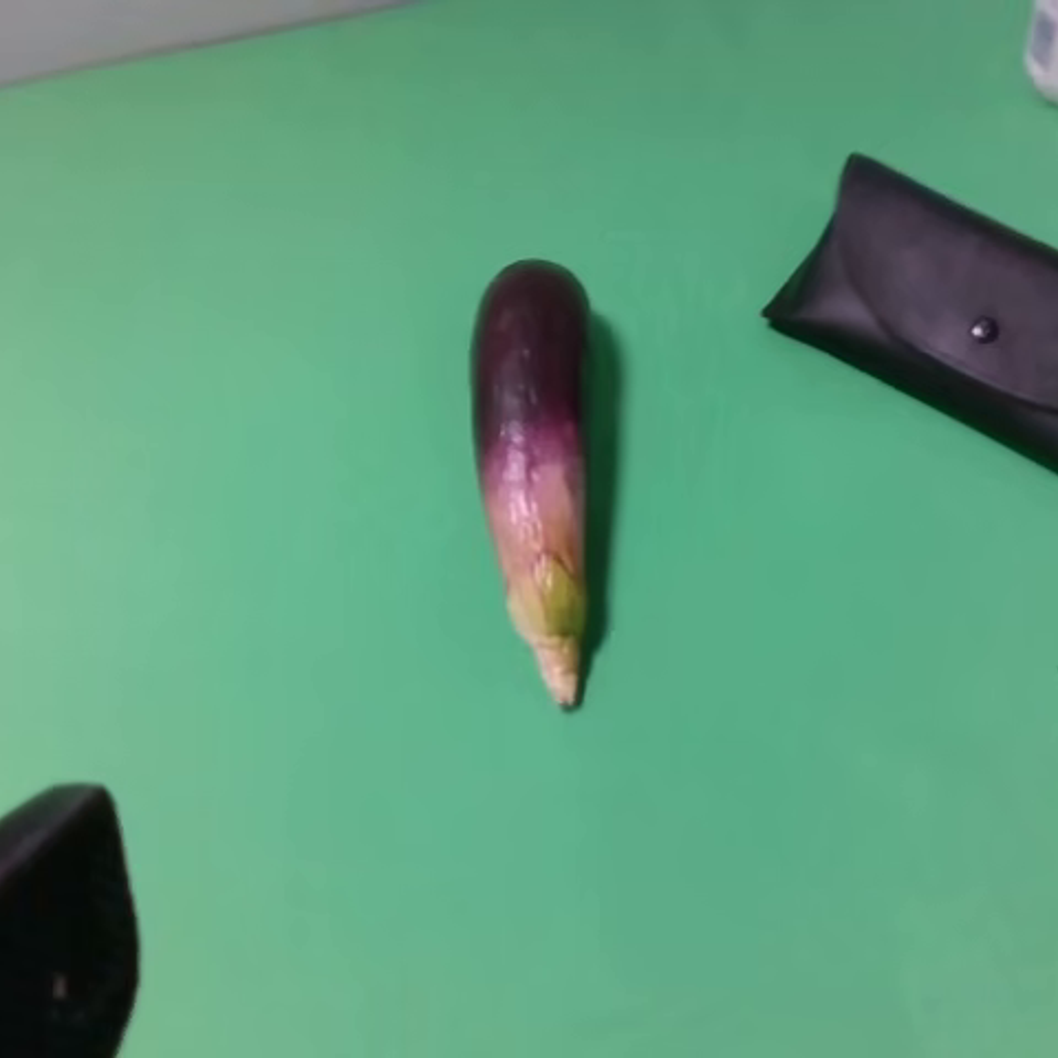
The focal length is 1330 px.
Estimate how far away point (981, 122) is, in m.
0.534
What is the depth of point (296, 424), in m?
0.461
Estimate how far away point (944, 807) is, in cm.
38.0
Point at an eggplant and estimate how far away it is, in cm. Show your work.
Location: (532, 325)
Edges: (482, 484), (586, 485)
Span in the image = √((586 - 482)² + (485 - 484)²) = 104 px
True span ≈ 3.3 cm
Depth = focal length × true span / span in the image = 1330 × 3.3 / 104 = 42.2 cm
